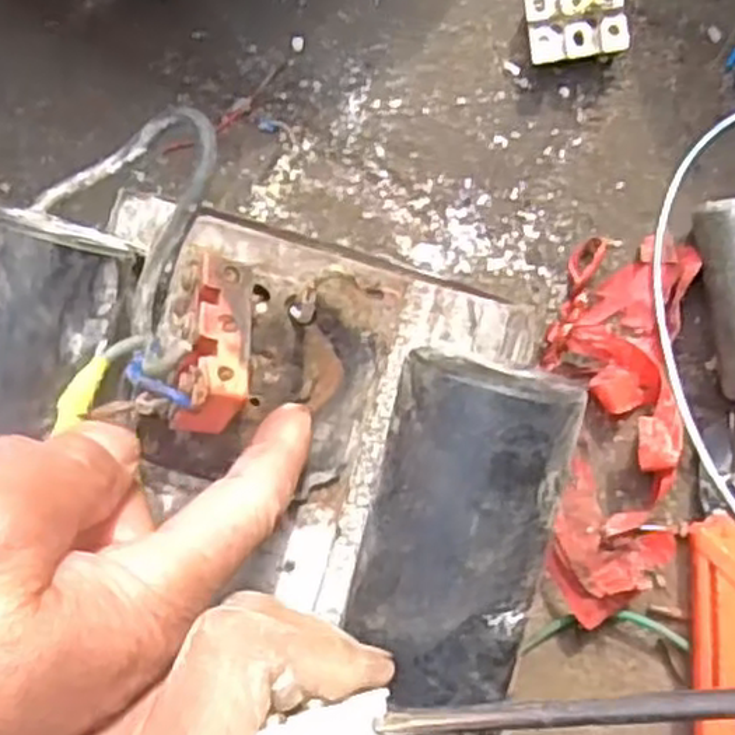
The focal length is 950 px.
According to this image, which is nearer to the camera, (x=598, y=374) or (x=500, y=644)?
(x=500, y=644)

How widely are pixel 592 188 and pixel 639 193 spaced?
0.022 m

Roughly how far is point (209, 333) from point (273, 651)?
87 millimetres

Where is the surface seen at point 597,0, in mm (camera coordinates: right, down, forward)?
(104, -166, 425)

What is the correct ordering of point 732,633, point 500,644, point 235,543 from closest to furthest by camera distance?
1. point 235,543
2. point 500,644
3. point 732,633

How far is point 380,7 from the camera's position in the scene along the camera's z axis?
0.458 meters

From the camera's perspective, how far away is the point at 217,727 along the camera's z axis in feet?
0.666

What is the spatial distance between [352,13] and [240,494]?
0.961 ft

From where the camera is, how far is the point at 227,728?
0.669 feet

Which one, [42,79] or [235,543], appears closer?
[235,543]

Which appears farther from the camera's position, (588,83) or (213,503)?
(588,83)

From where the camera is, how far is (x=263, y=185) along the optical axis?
1.557 ft

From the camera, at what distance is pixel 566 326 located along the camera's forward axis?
451mm

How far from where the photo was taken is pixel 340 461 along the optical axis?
0.302m

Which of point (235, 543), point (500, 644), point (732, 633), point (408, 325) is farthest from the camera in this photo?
point (732, 633)

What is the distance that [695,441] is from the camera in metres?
0.444

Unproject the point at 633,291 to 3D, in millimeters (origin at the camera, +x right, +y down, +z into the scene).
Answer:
(127, -36, 448)

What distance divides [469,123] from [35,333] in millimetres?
254

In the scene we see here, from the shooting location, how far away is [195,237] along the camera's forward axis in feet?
0.998

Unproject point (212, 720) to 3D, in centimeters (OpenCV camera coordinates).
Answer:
(-3.3, 7.5, 20.3)

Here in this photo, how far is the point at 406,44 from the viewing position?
17.99 inches

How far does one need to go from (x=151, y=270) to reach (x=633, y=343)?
24.7 cm
